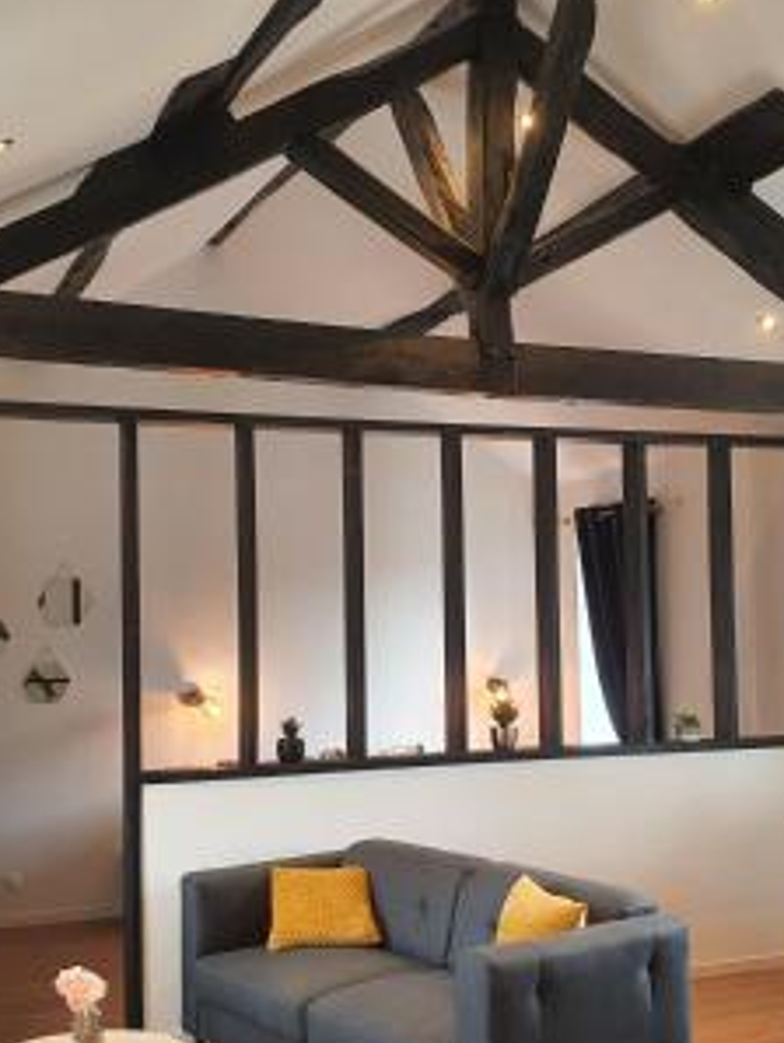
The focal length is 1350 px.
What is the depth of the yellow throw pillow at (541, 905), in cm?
435.9
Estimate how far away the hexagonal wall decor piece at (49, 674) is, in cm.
793.8
